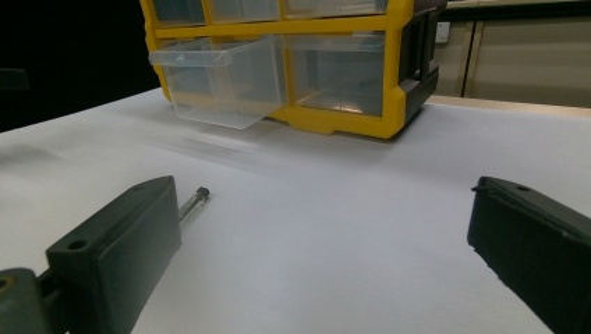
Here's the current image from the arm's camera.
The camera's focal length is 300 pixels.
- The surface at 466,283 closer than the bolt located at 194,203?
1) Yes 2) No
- 1
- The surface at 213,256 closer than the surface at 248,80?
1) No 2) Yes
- 2
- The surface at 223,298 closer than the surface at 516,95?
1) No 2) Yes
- 2
